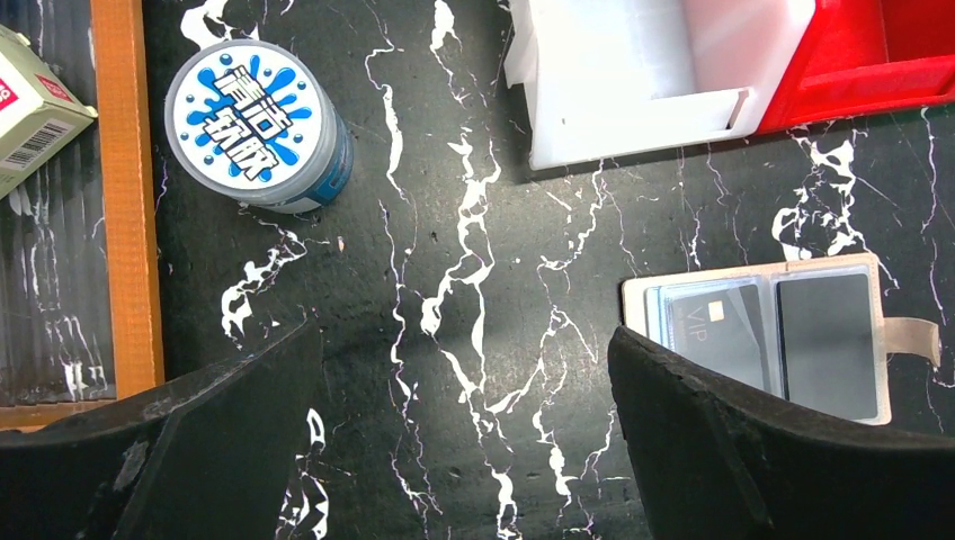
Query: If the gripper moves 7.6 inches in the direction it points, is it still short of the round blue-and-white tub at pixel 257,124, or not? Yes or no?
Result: No.
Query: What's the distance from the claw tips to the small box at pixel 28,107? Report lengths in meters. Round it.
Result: 0.21 meters.
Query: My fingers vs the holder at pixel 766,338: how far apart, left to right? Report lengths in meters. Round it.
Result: 0.18 meters to the right.
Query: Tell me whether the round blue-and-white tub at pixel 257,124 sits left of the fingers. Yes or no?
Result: Yes.
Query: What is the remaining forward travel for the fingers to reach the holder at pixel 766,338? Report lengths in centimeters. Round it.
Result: 7 centimeters.
